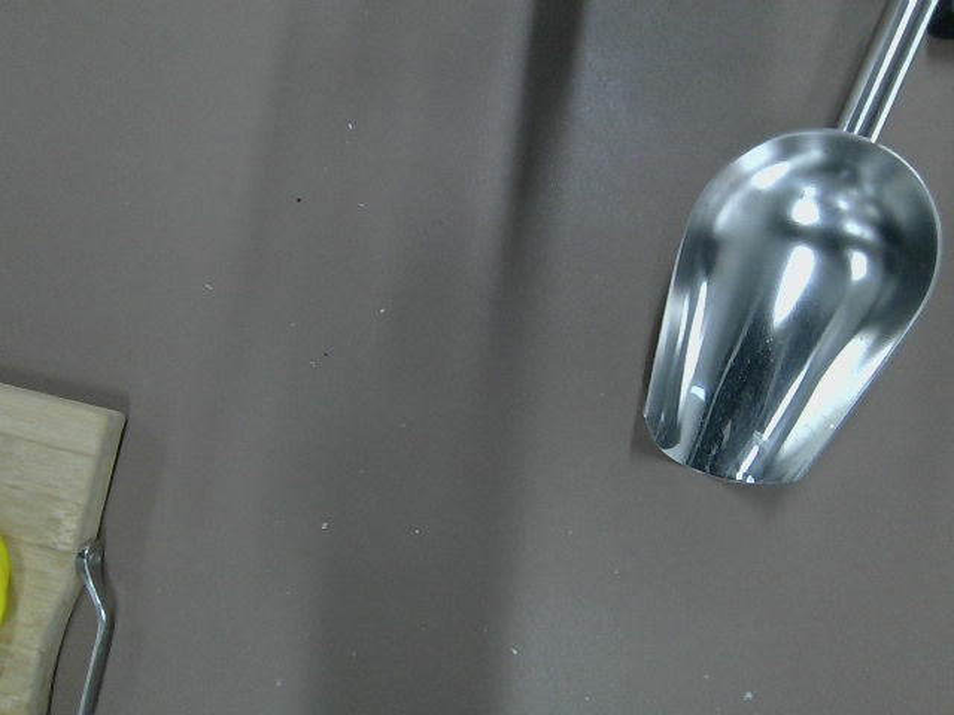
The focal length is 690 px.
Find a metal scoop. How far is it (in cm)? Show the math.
Pixel: (807, 264)
Edges: (721, 173), (920, 309)
Size in pixels = √((920 - 721)² + (309 - 173)²) = 241 px
Real size ≈ 9.6 cm
Distance = focal length × real size / size in pixels = 690 × 9.6 / 241 = 27.5 cm
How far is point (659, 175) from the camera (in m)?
0.323
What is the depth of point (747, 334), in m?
0.292
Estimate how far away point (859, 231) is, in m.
0.282
